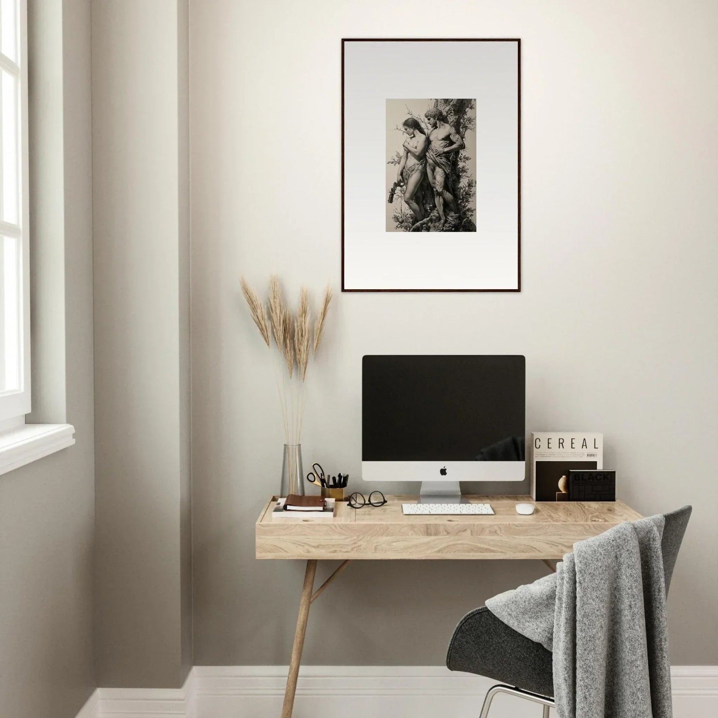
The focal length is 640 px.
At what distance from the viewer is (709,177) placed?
90.0 inches

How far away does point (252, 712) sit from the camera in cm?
231

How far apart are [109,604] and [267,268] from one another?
126 centimetres

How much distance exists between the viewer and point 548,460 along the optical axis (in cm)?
218

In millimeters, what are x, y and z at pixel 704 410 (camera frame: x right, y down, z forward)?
(1237, 186, 2307)

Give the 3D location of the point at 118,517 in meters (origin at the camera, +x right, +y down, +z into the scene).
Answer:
(-0.80, 0.52, 2.14)

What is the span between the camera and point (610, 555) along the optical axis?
140 cm

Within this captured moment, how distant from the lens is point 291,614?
2334 mm

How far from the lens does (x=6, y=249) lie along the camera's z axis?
178 cm

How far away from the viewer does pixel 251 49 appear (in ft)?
7.47

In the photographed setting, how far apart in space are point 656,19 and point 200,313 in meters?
1.92

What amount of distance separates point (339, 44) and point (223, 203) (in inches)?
27.3

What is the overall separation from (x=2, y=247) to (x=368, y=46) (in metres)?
1.38

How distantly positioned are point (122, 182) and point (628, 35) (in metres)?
1.82

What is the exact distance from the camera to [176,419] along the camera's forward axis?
2.14 m

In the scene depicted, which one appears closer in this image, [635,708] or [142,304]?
[635,708]

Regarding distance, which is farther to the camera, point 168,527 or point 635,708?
point 168,527

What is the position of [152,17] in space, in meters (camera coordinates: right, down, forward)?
(-0.68, -1.12, 2.11)

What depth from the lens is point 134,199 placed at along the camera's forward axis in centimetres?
212

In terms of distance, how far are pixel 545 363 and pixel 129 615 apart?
167 centimetres
